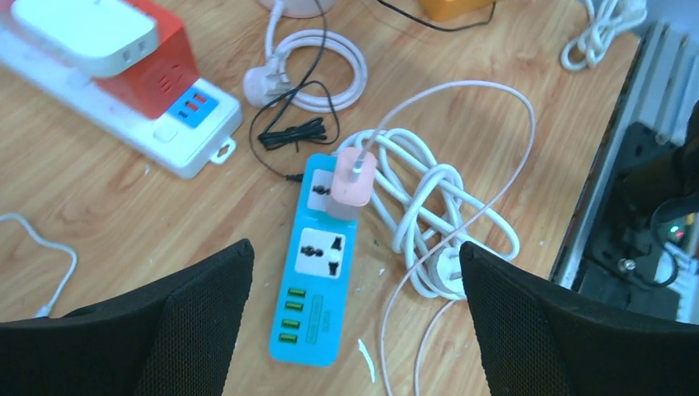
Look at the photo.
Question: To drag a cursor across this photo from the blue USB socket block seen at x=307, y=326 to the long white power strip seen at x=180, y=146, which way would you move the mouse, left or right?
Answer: Left.

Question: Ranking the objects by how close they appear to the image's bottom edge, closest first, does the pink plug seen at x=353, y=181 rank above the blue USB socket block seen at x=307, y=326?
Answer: No.

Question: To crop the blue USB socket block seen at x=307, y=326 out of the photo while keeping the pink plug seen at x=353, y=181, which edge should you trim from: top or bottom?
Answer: Bottom.

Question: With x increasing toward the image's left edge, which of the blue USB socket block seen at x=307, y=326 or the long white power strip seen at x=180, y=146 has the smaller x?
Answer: The blue USB socket block.

